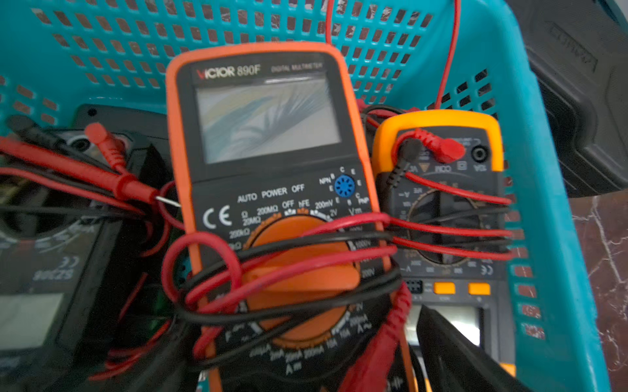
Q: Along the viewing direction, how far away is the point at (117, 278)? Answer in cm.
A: 10.6
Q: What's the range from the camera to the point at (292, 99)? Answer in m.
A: 0.095
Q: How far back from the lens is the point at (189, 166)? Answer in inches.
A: 3.4
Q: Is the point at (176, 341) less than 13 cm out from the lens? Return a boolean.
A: true
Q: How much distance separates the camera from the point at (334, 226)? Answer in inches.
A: 3.3
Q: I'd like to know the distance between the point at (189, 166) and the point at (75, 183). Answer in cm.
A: 6.6
